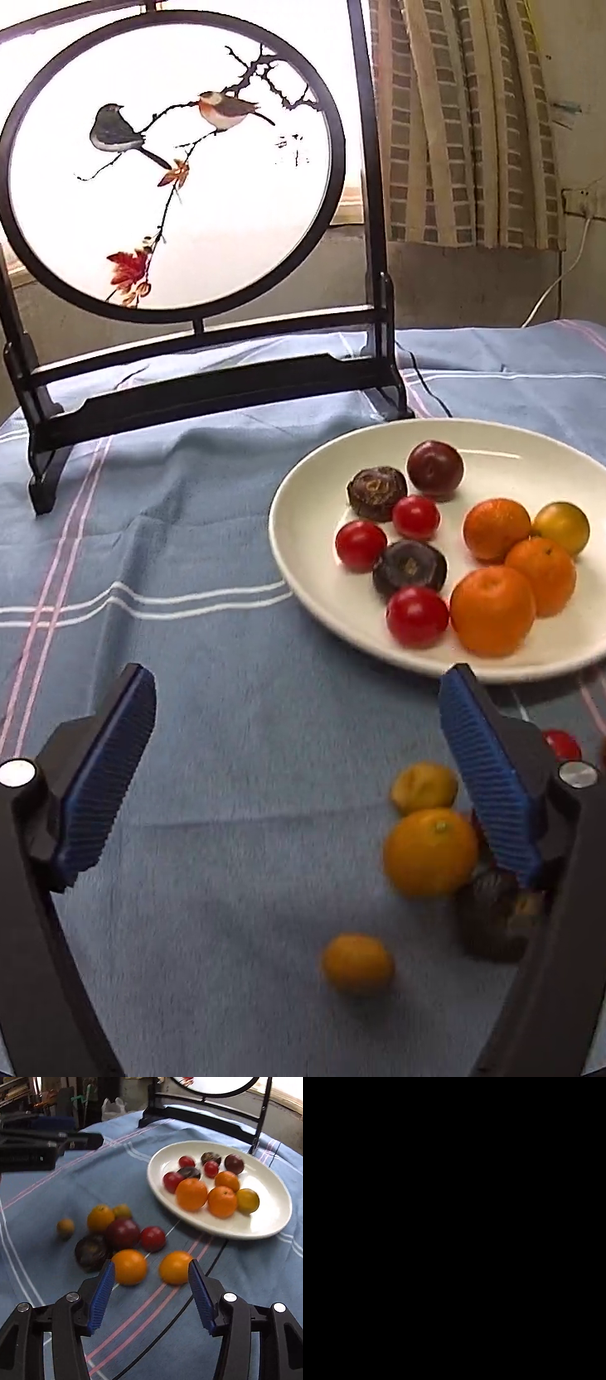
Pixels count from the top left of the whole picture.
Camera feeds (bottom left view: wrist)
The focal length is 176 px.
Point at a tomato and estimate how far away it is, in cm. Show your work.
Pixel: (153, 1238)
Opposite edges: (153, 1226), (153, 1253)
Size in pixels = 1253 - 1226 = 27 px
Actual size ≈ 3.1 cm
Distance from the camera = focal length · actual size / size in pixels = 176 · 3.1 / 27 = 20.2 cm
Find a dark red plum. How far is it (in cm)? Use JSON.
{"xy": [234, 1164], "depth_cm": 29.4}
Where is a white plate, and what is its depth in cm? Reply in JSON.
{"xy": [273, 1225], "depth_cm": 21.1}
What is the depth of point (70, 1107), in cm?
150.0
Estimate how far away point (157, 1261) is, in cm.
20.3
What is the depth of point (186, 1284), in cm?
18.5
